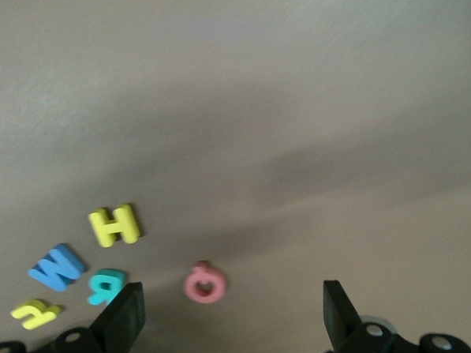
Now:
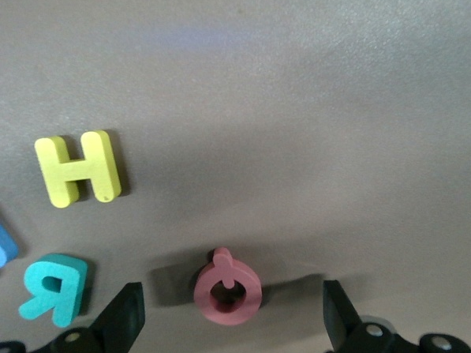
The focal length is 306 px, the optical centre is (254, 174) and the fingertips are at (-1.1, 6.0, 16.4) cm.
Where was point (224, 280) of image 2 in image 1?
[202, 280]
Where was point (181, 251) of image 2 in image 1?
[177, 263]
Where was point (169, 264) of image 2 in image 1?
[170, 271]
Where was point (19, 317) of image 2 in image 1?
[88, 303]
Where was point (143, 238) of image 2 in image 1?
[154, 259]
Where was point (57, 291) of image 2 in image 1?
[109, 290]
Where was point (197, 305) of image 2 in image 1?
[186, 293]
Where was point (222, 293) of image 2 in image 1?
[202, 286]
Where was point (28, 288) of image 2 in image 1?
[92, 289]
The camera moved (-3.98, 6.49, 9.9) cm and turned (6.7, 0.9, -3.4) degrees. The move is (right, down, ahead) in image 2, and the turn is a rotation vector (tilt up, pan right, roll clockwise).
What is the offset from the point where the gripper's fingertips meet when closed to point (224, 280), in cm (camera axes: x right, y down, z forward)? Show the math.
In image 1: (202, 280)
Lens distortion: small
With the camera's turn undone = (202, 280) rotated by (-6.7, -0.9, 3.4) degrees = (187, 319)
Shift in y = 319 - 280 = 39 px
Pixels from centre = 319 - 174 = 145 px
Depth = (focal length · move down - pixels from centre · move ahead) / shift = (306 · 6.49 - 145 · 9.9) / 39 = (1985.94 - 1435.5) / 39 = 550.44 / 39 = 14.1 cm
Right of the camera = (x - centre x) · depth / focal length = (224 - 254) · 14.1 / 306 = -1.4 cm
Down from the camera = (y - centre y) · depth / focal length = (280 - 174) · 14.1 / 306 = 4.9 cm
From the fingertips = (right, down, depth) - fingertips = (-1.4, 4.9, 14.1) - (-1.1, 6.0, 16.4) = (-0.3, -1.1, -2.3) cm
Between the fingers? maybe
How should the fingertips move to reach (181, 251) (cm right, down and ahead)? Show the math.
In image 1: (177, 263)
Lens distortion: small
With the camera's turn undone = (177, 263) rotated by (-6.7, -0.9, 3.4) degrees = (162, 299)
Shift in y = 299 - 251 = 48 px
Pixels from centre = 299 - 174 = 125 px
Depth = (focal length · move down - pixels from centre · move ahead) / shift = (306 · 6.49 - 125 · 9.9) / 48 = (1985.94 - 1237.5) / 48 = 748.44 / 48 = 15.6 cm
Right of the camera = (x - centre x) · depth / focal length = (181 - 254) · 15.6 / 306 = -3.7 cm
Down from the camera = (y - centre y) · depth / focal length = (251 - 174) · 15.6 / 306 = 3.9 cm
From the fingertips = (right, down, depth) - fingertips = (-3.7, 3.9, 15.6) - (-1.1, 6.0, 16.4) = (-2.6, -2.1, -0.8) cm
Between the fingers? no
